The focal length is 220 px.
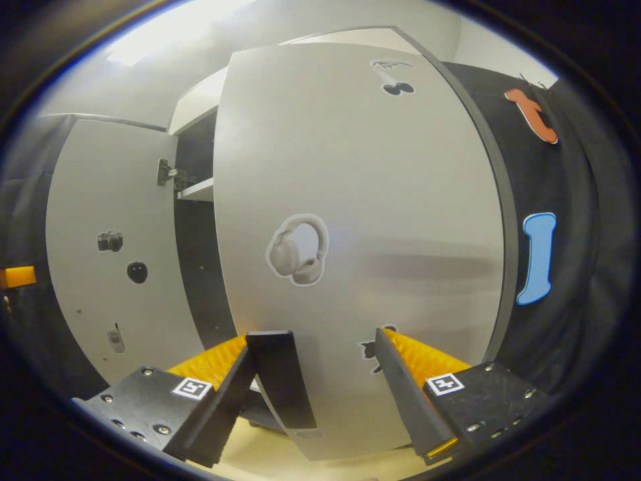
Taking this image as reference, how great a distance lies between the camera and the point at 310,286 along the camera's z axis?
0.147 metres

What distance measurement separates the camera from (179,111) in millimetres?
315

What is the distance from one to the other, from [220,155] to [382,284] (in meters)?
0.172

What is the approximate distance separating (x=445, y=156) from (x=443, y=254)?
8.5 centimetres

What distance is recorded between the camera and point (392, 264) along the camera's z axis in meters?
0.141

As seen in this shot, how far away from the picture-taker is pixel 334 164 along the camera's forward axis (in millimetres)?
143

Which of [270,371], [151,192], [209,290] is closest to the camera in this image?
[270,371]

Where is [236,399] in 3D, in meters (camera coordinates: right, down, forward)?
(-0.042, 0.091, 0.074)

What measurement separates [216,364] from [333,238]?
4.57 inches

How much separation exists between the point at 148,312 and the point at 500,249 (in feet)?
1.524

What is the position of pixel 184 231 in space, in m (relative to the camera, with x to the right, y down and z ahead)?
(-0.269, -0.022, 0.366)

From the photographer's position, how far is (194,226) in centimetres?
39.4

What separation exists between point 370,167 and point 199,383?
174mm

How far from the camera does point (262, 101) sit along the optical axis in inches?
5.82

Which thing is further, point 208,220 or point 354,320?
point 208,220

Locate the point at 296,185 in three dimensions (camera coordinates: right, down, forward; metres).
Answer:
(-0.017, -0.044, 0.146)

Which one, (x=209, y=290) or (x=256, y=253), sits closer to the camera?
(x=256, y=253)

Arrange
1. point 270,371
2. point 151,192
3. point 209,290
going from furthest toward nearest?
point 209,290, point 151,192, point 270,371

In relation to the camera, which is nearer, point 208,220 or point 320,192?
point 320,192

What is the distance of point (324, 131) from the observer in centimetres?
14.3

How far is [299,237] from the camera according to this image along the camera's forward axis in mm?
147

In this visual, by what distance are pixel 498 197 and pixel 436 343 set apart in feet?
0.474

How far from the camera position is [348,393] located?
14.5 centimetres
